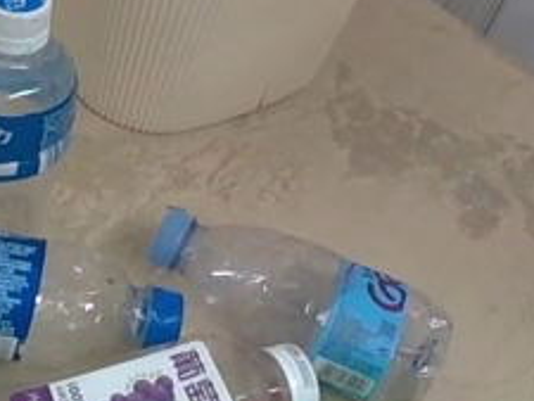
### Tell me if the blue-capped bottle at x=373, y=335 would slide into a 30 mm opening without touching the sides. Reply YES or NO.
NO

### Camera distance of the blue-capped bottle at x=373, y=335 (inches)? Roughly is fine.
Roughly 18 in

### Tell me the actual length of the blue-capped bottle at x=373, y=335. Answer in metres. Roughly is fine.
Roughly 0.16 m

